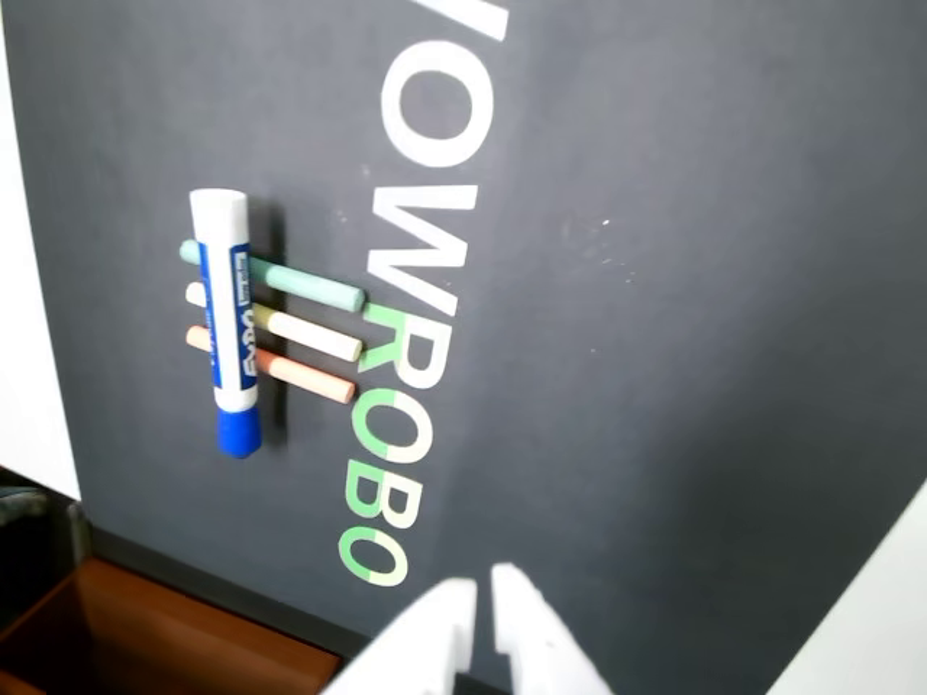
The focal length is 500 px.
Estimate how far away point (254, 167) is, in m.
0.200
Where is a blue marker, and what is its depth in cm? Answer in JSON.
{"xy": [220, 210], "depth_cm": 18.2}
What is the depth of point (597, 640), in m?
0.245
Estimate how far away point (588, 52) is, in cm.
15.5
